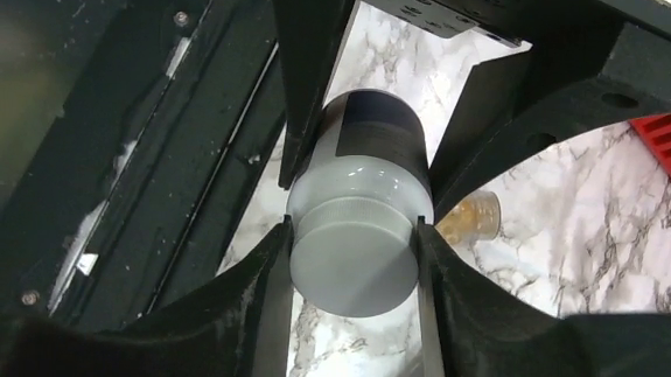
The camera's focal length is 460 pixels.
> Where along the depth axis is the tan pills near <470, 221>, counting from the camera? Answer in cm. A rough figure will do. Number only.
35
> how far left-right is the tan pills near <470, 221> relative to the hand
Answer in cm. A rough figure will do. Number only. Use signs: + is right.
8
